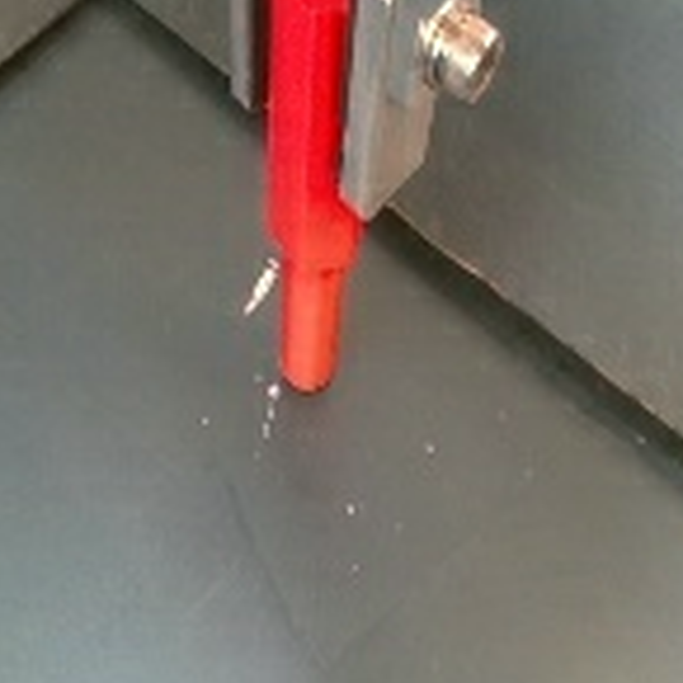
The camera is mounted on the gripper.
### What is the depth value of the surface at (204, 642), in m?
about 0.179 m

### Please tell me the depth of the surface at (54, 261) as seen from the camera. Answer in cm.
about 22.3 cm

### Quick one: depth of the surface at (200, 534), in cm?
about 19.0 cm

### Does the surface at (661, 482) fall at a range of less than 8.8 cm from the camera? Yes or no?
no

